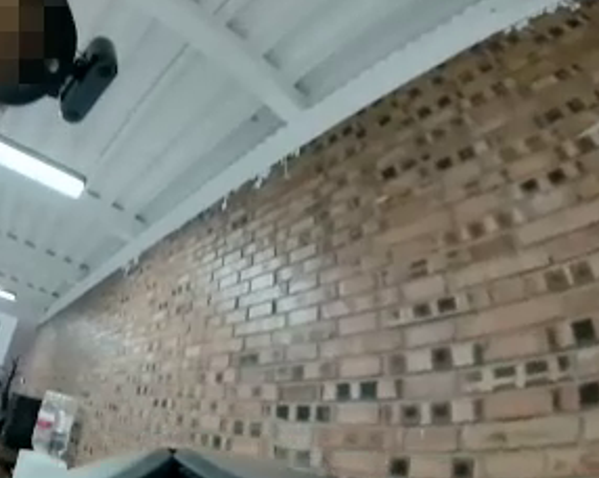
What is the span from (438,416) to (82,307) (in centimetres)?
302.6

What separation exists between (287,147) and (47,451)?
7.196ft

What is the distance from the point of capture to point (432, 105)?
1072 mm

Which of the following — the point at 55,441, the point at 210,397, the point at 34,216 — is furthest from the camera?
the point at 34,216

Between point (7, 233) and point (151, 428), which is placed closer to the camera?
point (151, 428)

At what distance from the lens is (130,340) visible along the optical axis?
1580mm

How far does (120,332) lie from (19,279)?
324.8cm

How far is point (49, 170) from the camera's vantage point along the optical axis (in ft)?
4.497

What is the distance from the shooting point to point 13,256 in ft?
9.087

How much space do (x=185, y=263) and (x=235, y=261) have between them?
415mm

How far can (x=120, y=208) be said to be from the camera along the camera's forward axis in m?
2.315

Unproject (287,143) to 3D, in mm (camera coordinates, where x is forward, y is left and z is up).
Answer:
(1493, 40, 433)

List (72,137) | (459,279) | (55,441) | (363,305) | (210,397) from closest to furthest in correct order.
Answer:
(459,279), (363,305), (210,397), (55,441), (72,137)

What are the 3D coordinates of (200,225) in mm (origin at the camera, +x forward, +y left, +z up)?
(1677, 526, 84)

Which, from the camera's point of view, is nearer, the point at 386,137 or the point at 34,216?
the point at 386,137

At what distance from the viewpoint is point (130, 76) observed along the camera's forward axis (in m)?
1.453

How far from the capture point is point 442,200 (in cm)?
90.3

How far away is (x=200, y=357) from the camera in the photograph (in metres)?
1.163

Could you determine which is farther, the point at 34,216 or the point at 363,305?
the point at 34,216

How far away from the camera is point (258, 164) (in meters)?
1.579

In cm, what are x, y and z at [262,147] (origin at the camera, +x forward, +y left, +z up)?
(162.2, 16.8, 45.9)

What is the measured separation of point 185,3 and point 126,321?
175.2 centimetres

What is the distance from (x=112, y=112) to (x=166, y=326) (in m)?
1.286
